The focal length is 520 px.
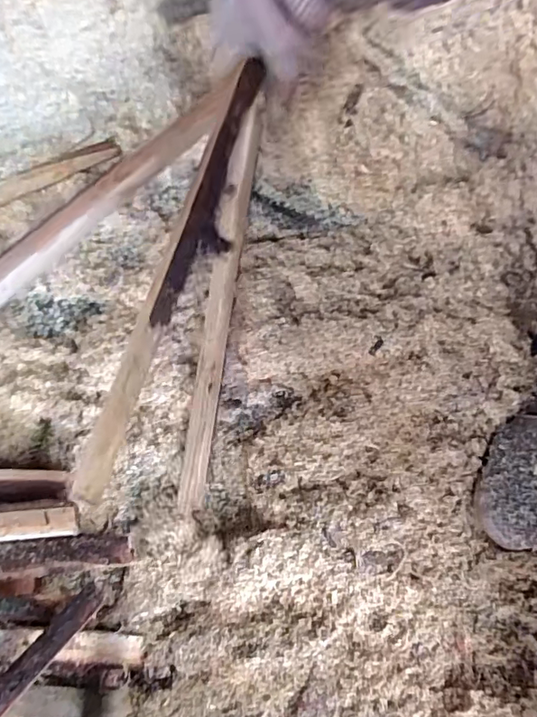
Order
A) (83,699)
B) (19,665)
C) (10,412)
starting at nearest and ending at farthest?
(19,665), (83,699), (10,412)

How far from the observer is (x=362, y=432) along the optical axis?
0.402 meters

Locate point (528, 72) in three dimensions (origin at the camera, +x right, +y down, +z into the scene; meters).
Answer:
(0.234, -0.245, 0.528)

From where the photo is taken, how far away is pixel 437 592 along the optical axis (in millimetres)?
357

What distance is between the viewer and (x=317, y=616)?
0.355 meters

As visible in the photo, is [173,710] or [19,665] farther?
[173,710]

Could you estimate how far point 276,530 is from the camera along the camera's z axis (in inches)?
14.54

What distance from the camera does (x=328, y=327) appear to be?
427mm

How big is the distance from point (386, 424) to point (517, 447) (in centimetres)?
9.6

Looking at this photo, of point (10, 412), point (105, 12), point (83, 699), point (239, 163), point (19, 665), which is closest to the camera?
point (19, 665)

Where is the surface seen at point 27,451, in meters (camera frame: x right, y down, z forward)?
(-0.195, 0.080, 0.412)

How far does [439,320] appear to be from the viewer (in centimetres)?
42.1

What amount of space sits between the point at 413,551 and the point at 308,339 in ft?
0.608

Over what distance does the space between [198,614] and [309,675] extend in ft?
0.309

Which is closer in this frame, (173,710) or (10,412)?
(173,710)

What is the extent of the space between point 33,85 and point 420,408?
17.31 inches

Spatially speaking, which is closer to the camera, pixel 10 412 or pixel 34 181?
pixel 10 412

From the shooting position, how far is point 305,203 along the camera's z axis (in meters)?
0.500

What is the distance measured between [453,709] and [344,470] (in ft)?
0.612

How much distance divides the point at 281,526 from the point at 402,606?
108 mm

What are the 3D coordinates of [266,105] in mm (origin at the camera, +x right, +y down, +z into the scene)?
(-1, -201, 484)

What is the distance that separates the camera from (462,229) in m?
0.463

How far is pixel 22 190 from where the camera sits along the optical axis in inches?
18.71
